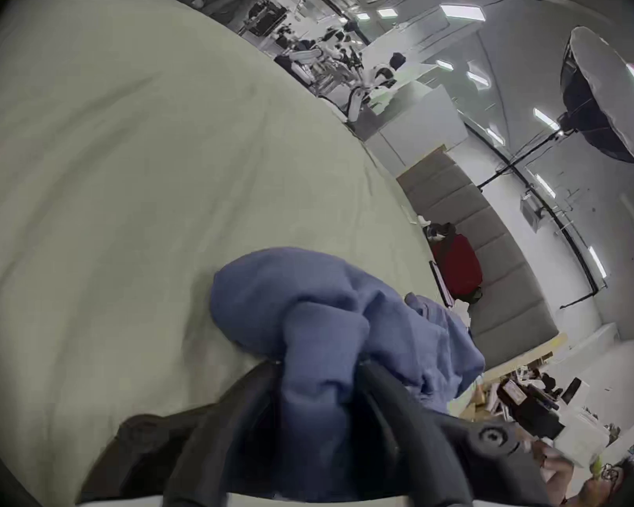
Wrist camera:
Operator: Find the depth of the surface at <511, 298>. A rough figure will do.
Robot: 64 cm
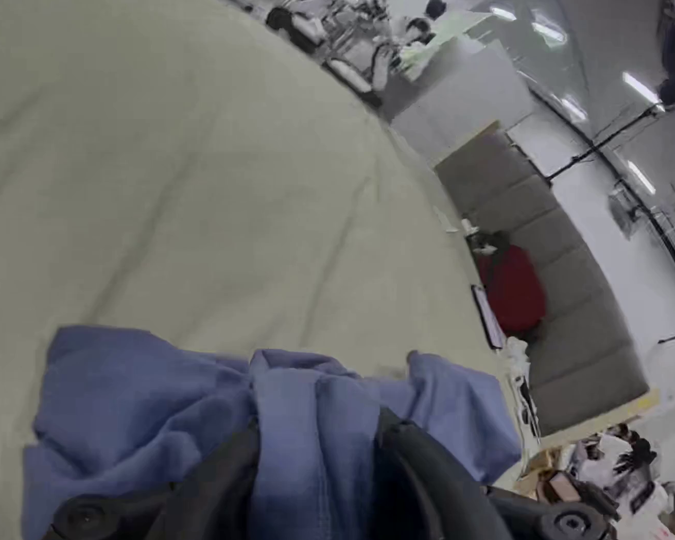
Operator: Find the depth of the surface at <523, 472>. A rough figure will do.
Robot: 40 cm
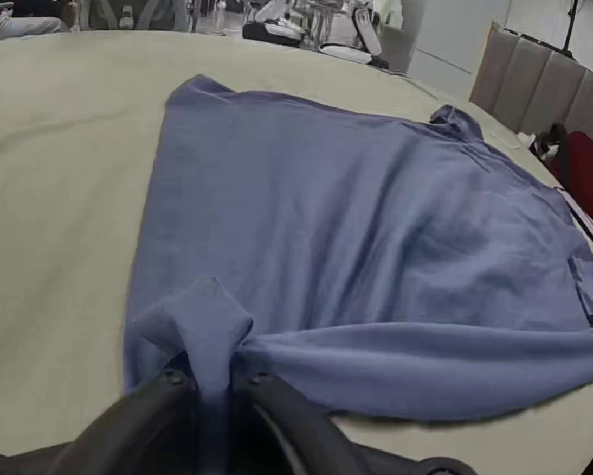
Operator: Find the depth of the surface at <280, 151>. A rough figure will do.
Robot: 27 cm
